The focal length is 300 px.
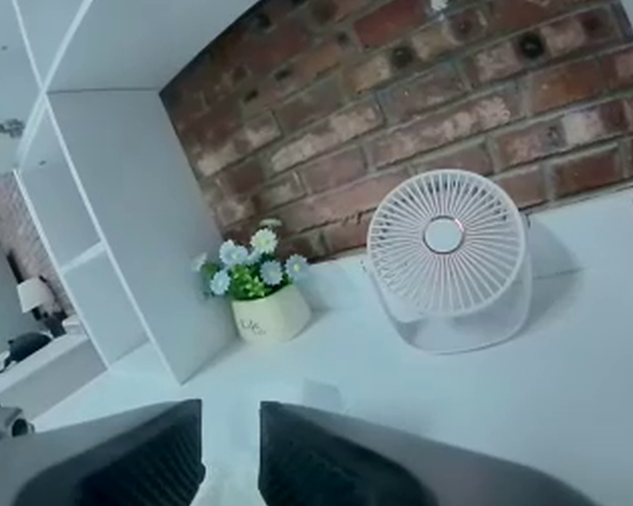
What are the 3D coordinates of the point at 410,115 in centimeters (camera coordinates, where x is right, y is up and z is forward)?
(14.6, 20.2, 44.6)

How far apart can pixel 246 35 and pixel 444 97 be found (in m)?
0.349

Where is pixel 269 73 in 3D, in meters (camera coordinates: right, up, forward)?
(-0.070, 0.317, 0.491)

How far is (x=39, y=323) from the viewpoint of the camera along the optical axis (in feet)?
4.501

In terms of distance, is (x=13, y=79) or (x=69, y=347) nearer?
(x=13, y=79)

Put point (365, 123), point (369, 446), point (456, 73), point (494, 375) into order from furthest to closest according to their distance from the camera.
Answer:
1. point (365, 123)
2. point (456, 73)
3. point (494, 375)
4. point (369, 446)

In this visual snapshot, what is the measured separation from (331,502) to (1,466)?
0.079 meters

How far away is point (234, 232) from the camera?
655 mm

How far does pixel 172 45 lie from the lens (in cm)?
39.0

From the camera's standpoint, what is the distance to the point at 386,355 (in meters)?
0.361

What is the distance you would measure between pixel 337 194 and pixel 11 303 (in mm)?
2547

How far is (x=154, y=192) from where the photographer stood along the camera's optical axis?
0.450 metres

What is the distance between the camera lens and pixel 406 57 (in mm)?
413

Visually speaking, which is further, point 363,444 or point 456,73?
point 456,73

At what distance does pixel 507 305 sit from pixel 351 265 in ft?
0.745

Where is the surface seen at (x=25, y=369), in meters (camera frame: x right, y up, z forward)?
(-1.071, -0.462, 0.769)

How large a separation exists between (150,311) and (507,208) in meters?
0.465

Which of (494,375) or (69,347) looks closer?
(494,375)

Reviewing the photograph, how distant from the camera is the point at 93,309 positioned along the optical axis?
21.08 inches

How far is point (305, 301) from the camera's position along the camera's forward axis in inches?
20.17

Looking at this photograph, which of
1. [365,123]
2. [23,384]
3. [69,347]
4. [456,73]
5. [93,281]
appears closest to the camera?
[456,73]

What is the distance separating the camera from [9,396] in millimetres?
642

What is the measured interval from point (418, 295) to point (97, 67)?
51.8cm
